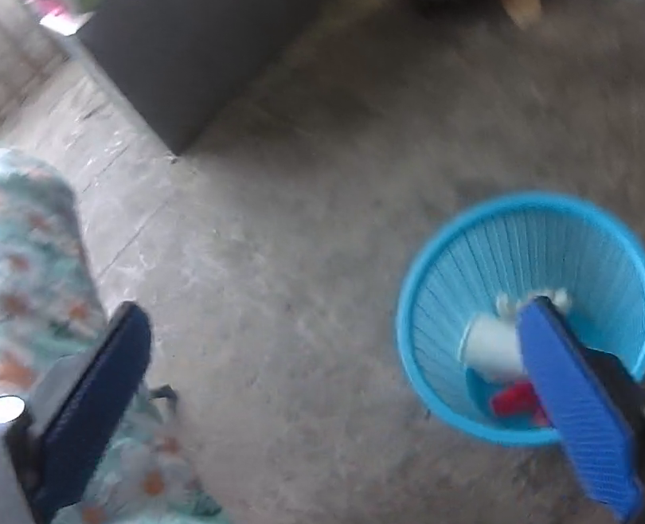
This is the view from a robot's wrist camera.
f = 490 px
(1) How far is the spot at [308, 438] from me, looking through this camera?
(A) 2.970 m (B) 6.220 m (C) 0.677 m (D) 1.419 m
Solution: C
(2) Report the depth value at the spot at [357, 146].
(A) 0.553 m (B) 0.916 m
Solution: B
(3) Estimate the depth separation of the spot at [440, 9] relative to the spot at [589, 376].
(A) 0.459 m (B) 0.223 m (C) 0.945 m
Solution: C
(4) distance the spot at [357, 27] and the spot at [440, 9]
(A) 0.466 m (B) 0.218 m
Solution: B
